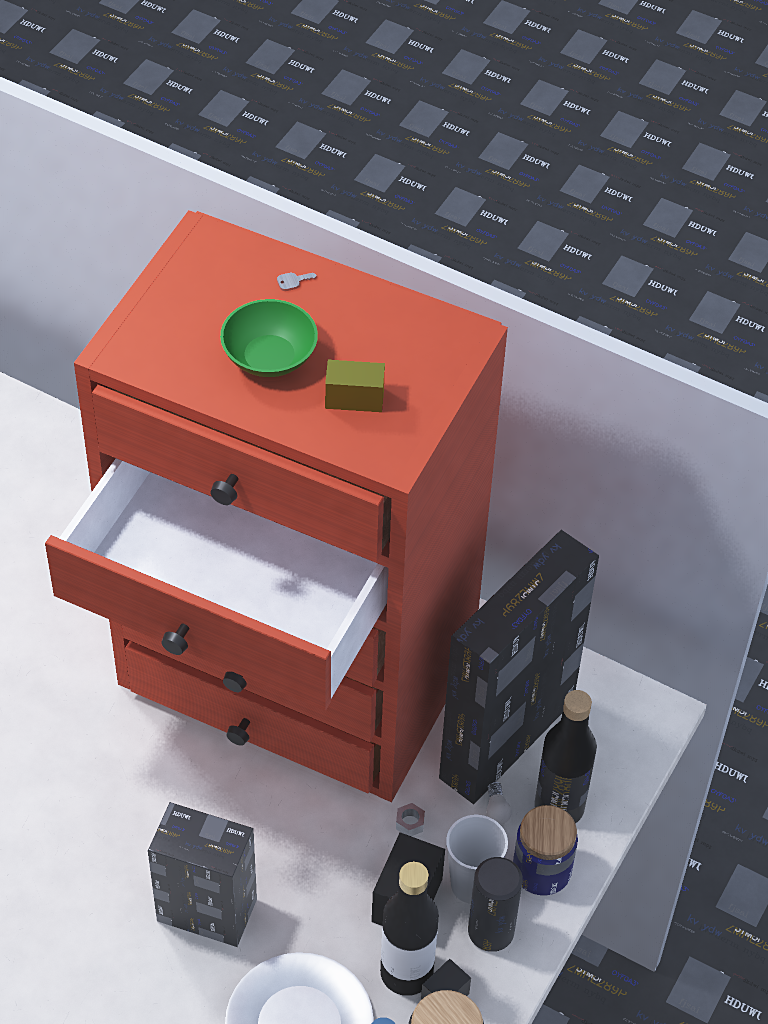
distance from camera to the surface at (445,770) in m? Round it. 2.6
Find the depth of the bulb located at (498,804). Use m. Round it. 2.5
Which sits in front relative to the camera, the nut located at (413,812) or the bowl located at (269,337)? bowl
